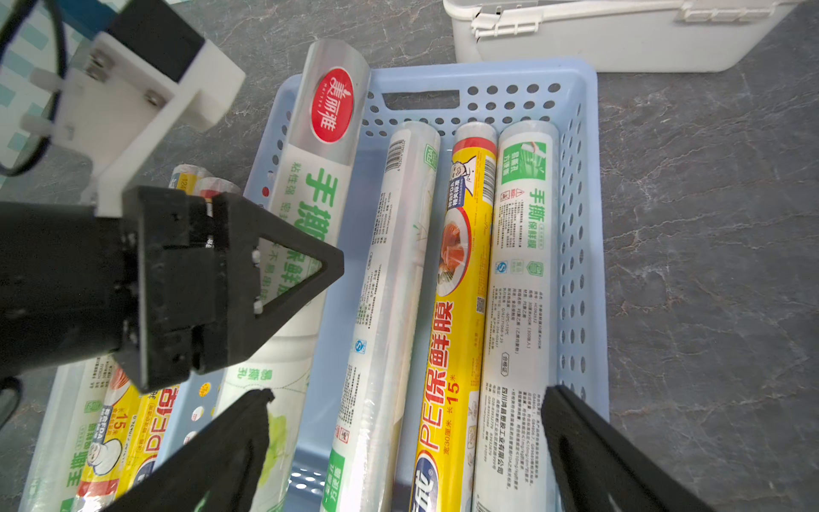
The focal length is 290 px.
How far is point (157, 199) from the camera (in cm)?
9.7
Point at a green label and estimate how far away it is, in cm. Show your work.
Location: (524, 157)
Opposite edges: (502, 163), (546, 161)
Span in the image = √((546 - 502)² + (163 - 161)²) = 44 px
Real span ≈ 3.3 cm
Distance from the camera = focal length × real span / span in the image = 290 × 3.3 / 44 = 21.8 cm
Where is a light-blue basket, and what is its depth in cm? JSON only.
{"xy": [499, 93], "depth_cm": 23.0}
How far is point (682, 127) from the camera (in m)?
0.254
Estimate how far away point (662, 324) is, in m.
0.215
